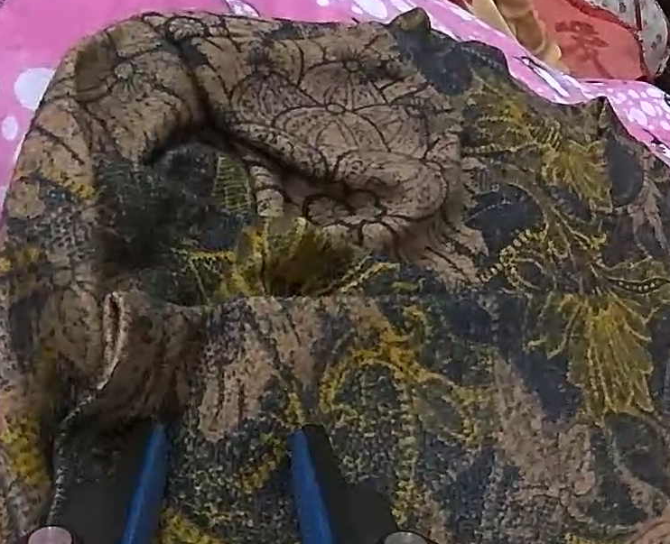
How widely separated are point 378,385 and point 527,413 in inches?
1.89

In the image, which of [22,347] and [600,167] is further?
[600,167]

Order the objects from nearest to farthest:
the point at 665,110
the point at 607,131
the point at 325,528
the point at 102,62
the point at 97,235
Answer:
the point at 325,528 < the point at 97,235 < the point at 102,62 < the point at 607,131 < the point at 665,110

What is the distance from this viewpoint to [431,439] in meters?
0.128

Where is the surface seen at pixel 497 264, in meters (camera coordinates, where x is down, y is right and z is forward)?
(-0.003, 0.053, 0.177)

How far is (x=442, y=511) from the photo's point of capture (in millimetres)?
116

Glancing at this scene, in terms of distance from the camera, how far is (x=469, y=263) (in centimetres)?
17.2

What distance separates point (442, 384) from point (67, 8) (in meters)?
0.161

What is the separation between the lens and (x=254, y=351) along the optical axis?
120mm

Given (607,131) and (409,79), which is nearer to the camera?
(409,79)

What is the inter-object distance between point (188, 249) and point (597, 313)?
0.146 m

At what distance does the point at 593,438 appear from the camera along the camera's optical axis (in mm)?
152

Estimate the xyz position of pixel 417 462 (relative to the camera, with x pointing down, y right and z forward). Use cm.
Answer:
(4.3, 2.0, 12.3)

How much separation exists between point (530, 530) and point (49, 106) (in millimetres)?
162

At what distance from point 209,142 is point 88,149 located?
0.038m

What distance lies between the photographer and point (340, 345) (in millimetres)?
133

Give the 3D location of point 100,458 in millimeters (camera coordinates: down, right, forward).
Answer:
(36, -44, 96)

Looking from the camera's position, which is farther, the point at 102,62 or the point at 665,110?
the point at 665,110

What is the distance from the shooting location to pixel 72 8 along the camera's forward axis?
0.152 m

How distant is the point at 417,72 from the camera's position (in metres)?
0.206

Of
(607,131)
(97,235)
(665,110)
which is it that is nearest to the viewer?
(97,235)

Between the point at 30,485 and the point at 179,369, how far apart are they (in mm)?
39

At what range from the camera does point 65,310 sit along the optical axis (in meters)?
0.101
